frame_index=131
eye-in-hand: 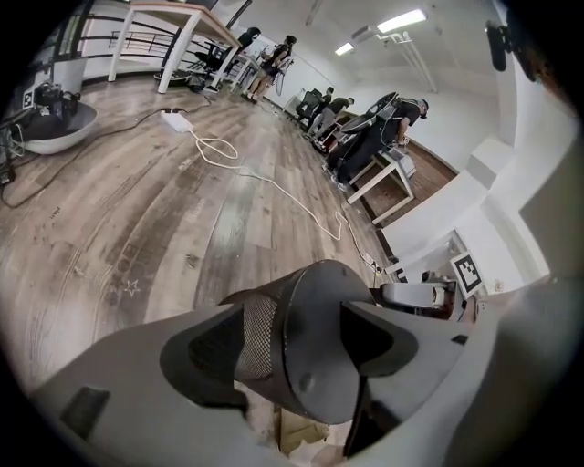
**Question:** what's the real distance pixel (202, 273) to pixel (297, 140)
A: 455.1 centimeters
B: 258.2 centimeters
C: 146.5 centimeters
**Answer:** B

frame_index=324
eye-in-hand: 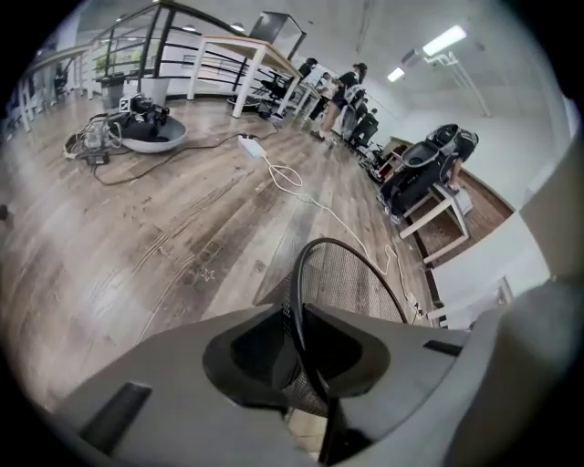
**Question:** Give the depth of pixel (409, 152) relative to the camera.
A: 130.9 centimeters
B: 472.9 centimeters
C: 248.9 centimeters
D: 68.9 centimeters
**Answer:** A

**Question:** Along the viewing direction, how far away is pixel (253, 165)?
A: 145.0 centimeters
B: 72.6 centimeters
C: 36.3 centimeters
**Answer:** B

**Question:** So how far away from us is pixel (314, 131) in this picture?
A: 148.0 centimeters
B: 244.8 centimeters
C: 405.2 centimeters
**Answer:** B

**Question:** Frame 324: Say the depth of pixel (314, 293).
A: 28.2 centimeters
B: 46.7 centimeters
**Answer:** B

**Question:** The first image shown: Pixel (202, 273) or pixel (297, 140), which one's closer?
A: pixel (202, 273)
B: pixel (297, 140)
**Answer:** A

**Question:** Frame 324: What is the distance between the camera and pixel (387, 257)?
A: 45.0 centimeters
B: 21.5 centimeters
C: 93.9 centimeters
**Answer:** C

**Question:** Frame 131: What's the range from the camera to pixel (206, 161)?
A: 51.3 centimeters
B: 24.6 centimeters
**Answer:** A

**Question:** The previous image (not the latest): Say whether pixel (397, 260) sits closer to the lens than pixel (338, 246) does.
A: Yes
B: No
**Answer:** B

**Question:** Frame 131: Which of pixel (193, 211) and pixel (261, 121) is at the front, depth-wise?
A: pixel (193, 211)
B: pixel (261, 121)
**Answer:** A

